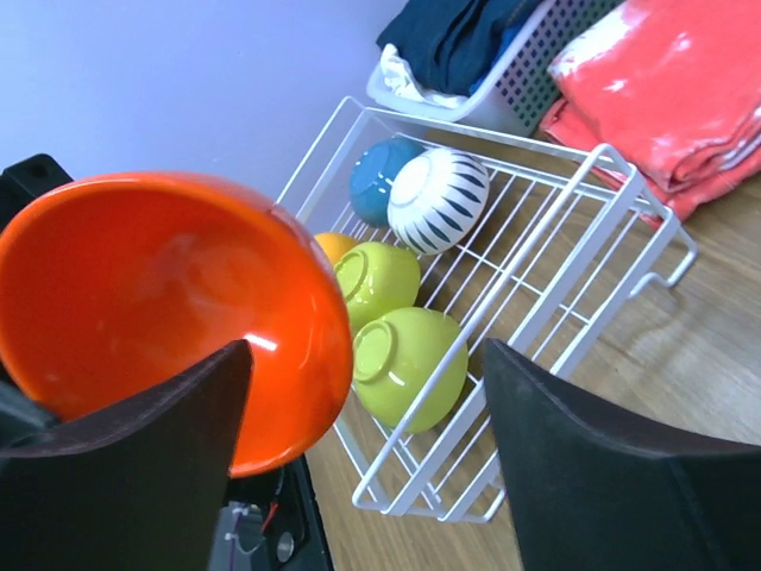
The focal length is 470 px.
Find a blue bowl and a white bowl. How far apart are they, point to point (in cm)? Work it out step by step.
Blue bowl: at (376, 169), depth: about 53.4 cm
White bowl: at (440, 190), depth: about 42.7 cm
Offset across the image: about 7.6 cm
Depth offset = 53.4 - 42.7 = 10.7 cm
Distance = sqrt(offset across the image^2 + depth offset^2) = sqrt(7.6^2 + 10.7^2) = 13.1 cm
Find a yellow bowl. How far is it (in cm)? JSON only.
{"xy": [334, 243], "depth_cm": 55.8}
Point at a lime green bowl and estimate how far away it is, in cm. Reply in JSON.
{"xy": [400, 347], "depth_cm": 37.0}
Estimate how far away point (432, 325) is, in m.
0.382
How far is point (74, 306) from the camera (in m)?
0.155
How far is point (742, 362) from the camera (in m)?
0.279
